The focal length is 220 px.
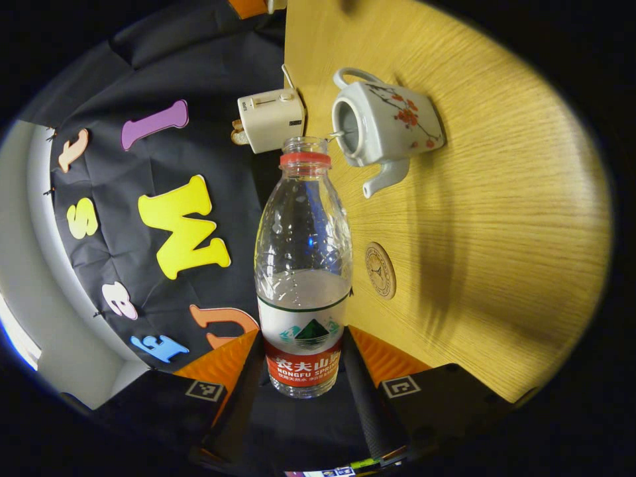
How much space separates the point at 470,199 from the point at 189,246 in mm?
716

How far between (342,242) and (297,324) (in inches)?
2.16

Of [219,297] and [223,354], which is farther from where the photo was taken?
[219,297]

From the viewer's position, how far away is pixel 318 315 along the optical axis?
0.104 metres

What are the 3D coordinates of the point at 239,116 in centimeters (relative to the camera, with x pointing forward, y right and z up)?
(55.9, -25.3, 46.5)

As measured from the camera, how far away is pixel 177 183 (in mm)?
555

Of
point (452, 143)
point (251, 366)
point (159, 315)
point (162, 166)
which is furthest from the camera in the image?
point (159, 315)

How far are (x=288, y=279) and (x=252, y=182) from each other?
1.861 ft

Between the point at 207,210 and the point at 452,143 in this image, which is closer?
the point at 452,143

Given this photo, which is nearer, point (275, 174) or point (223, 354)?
point (223, 354)

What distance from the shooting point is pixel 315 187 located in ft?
0.356

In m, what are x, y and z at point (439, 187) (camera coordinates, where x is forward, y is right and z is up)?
(0.147, 0.099, 0.047)

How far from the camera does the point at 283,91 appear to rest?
0.360m

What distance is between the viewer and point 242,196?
0.597 metres

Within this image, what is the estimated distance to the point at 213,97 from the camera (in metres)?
0.515

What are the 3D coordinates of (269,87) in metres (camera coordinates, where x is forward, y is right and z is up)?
(0.540, -0.157, 0.594)

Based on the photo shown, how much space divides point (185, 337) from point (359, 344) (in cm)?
93.6

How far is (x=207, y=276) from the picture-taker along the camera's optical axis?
25.44 inches

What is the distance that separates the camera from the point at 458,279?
0.468 ft

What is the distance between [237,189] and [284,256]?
567 millimetres

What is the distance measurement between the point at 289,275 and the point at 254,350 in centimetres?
6.0

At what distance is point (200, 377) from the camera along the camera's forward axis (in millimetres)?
69

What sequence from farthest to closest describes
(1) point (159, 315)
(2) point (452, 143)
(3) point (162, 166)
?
1. (1) point (159, 315)
2. (3) point (162, 166)
3. (2) point (452, 143)
